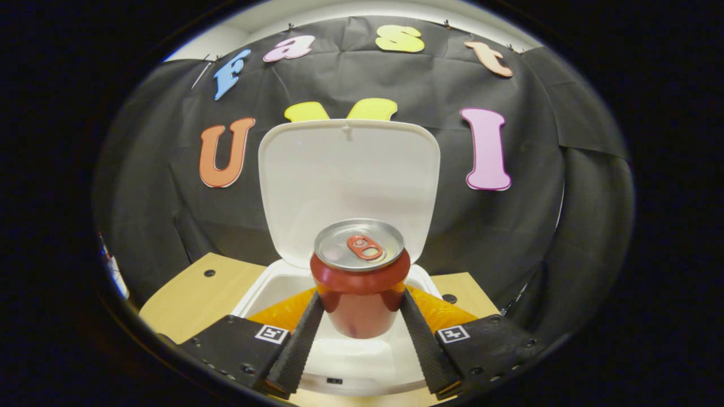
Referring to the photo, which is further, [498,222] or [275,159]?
[498,222]

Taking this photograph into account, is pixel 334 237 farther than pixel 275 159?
No

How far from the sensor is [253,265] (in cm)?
58.7

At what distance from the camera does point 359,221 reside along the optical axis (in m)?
0.116

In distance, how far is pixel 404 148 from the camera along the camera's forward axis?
6.38 inches

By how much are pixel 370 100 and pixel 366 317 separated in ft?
1.833

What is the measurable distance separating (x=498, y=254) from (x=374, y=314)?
0.664 meters

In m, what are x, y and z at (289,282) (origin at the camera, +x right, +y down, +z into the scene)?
(-0.102, 0.114, 0.214)

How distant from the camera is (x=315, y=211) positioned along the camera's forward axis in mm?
187

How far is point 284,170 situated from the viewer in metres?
0.168

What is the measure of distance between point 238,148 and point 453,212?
29.92 inches

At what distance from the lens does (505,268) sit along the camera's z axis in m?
0.531

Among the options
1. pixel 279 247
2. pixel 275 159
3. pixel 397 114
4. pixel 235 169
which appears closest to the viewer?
pixel 275 159

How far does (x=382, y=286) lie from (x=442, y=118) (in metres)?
0.539

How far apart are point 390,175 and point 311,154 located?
0.265ft

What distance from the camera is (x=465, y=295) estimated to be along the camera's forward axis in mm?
452

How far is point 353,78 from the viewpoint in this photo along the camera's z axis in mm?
428

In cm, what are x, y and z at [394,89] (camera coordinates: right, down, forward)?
(9.2, -41.6, 42.8)

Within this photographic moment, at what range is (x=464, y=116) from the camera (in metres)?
0.410

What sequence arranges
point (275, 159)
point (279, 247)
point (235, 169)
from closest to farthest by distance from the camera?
point (275, 159), point (279, 247), point (235, 169)

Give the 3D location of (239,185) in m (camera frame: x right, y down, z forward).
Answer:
(-0.440, -0.095, 0.521)

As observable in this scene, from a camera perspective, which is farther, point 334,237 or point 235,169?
point 235,169

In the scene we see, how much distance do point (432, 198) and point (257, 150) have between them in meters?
0.578
